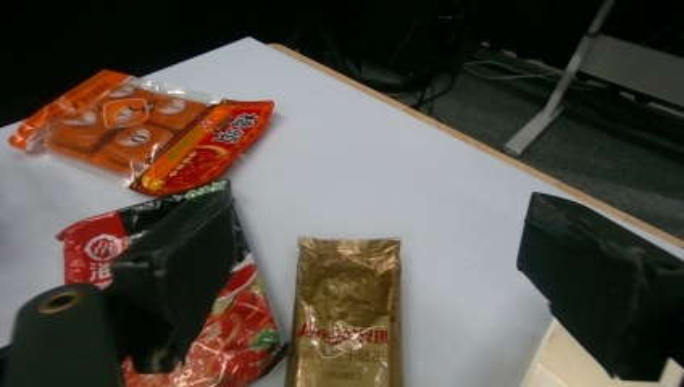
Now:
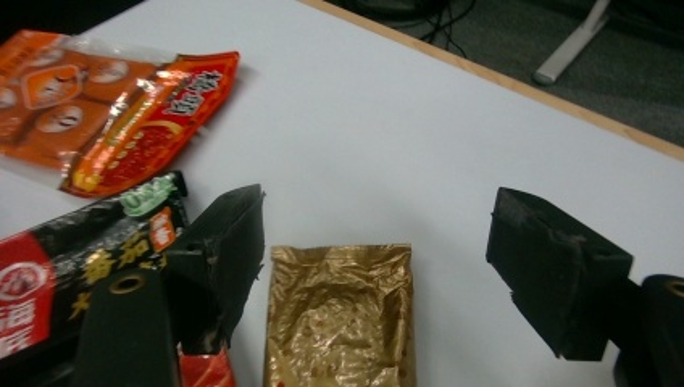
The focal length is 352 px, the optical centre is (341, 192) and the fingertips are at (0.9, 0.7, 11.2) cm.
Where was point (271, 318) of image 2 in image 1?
[299, 282]
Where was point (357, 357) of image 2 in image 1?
[361, 309]
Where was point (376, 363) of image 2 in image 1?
[374, 313]
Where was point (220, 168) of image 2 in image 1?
[255, 183]
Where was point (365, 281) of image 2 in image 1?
[367, 264]
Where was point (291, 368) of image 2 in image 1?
[313, 313]
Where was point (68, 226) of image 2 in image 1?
[145, 211]
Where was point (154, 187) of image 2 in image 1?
[211, 189]
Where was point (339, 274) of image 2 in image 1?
[347, 260]
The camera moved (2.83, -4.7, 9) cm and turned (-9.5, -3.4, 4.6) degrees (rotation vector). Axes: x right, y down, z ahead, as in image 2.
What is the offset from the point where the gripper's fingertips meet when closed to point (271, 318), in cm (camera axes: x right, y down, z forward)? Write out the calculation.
Match in image 1: (299, 282)
Lens distortion: small
Without the rotation = (299, 282) rotated by (9.5, 3.4, -4.6) degrees = (326, 224)
Disparity in y = 224 - 318 = -94 px
Pixels from centre = 224 - 192 = 32 px
Depth = (focal length × move down - pixels from centre × move ahead) / disparity = (352 × (-4.7) - 32 × 9) / (-94) = (-1654.4 - 288) / (-94) = -1942.4 / (-94) = 20.7 cm
Right of the camera = (x - centre x) × depth / focal length = (271 - 341) × 20.7 / 352 = -4.1 cm
Down from the camera = (y - centre y) × depth / focal length = (318 - 192) × 20.7 / 352 = 7.4 cm
From the fingertips = (right, down, depth) - fingertips = (-4.1, 7.4, 20.7) - (0.9, 0.7, 11.2) = (-5.0, 6.7, 9.5) cm
Would the fingertips close on that exact spot? no
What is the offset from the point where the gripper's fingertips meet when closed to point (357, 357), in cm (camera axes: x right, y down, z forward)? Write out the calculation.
Match in image 1: (361, 309)
Lens distortion: small
Without the rotation = (361, 309) rotated by (9.5, 3.4, -4.6) degrees = (388, 245)
Disparity in y = 245 - 357 = -112 px
Pixels from centre = 245 - 192 = 53 px
Depth = (focal length × move down - pixels from centre × move ahead) / disparity = (352 × (-4.7) - 53 × 9) / (-112) = (-1654.4 - 477) / (-112) = -2131.4 / (-112) = 19.0 cm
Right of the camera = (x - centre x) × depth / focal length = (357 - 341) × 19.0 / 352 = 0.9 cm
Down from the camera = (y - centre y) × depth / focal length = (357 - 192) × 19.0 / 352 = 8.9 cm
From the fingertips = (right, down, depth) - fingertips = (0.9, 8.9, 19.0) - (0.9, 0.7, 11.2) = (0.0, 8.2, 7.8) cm
Would the fingertips close on that exact spot? no
